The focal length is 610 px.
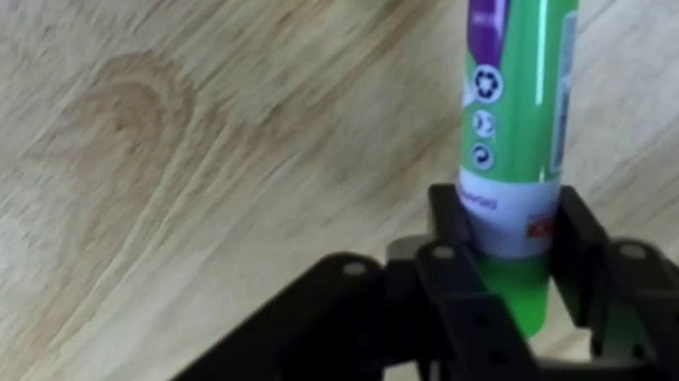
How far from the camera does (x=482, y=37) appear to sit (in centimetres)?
13.1

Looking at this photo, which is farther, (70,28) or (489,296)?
(70,28)

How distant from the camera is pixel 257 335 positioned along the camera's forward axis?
4.08 inches

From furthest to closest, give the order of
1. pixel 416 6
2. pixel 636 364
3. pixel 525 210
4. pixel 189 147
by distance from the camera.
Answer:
pixel 189 147, pixel 416 6, pixel 525 210, pixel 636 364

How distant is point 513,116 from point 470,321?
55mm

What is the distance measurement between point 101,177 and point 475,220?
4.94 inches

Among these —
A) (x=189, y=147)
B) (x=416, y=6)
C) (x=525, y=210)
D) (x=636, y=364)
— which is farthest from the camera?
(x=189, y=147)

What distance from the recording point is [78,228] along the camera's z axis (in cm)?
21.7

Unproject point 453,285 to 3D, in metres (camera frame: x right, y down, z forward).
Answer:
(0.022, 0.018, 0.115)

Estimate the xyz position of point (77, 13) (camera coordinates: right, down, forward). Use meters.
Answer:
(-0.075, -0.051, 0.182)

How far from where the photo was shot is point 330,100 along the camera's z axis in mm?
196

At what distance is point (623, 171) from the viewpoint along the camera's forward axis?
0.694 feet

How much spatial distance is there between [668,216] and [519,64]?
13.0cm

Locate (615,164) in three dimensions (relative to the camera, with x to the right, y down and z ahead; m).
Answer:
(0.098, -0.009, 0.210)

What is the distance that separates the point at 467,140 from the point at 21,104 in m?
0.137

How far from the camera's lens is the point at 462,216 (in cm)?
14.6

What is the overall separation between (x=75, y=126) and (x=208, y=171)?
0.042m

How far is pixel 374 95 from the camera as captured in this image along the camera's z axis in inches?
7.70

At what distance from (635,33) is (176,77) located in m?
0.145

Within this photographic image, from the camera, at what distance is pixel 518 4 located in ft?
0.404

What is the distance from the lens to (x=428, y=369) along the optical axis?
114mm

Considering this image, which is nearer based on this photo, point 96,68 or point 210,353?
point 210,353

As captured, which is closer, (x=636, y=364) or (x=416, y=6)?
(x=636, y=364)
